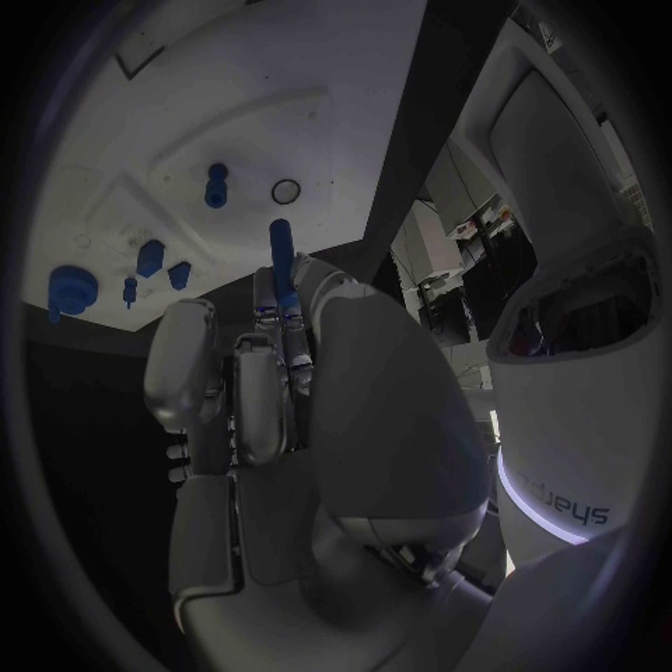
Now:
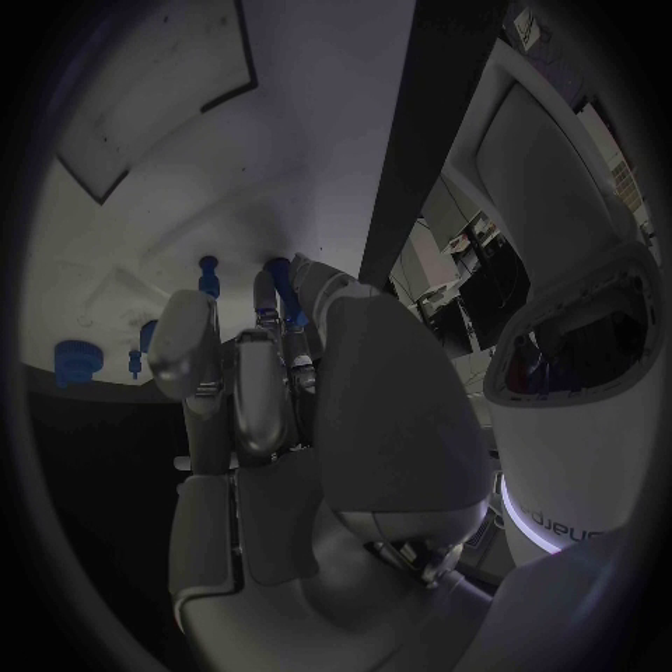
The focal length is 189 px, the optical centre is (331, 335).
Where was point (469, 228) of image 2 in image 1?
[477, 216]
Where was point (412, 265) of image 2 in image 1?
[416, 246]
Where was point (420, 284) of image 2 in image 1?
[423, 267]
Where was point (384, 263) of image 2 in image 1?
[392, 219]
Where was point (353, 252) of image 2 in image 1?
[363, 195]
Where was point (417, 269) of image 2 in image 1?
[422, 251]
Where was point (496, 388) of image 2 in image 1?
[499, 352]
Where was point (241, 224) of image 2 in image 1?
[257, 132]
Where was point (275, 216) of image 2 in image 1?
[291, 130]
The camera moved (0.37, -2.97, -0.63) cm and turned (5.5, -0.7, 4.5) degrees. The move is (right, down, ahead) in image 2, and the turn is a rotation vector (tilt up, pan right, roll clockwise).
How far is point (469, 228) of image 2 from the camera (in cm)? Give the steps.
In image 1: (477, 216)
Lens distortion: too large to triangulate
Depth by eye ~ 76.5 cm
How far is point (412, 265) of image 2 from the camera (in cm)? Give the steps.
In image 1: (416, 246)
Lens distortion: too large to triangulate
Depth by eye ~ 139.2 cm
